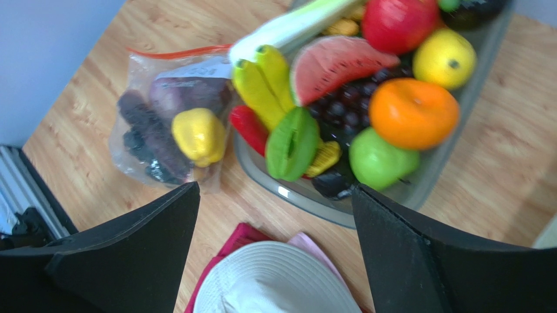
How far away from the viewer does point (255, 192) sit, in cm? 44.1 centimetres
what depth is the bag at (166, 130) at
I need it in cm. 42.9 centimetres
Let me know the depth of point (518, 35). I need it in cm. 36.2 centimetres
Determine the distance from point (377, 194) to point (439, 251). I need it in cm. 5.3 centimetres
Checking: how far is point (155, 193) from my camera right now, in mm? 503 millimetres
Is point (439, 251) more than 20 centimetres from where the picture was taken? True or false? false
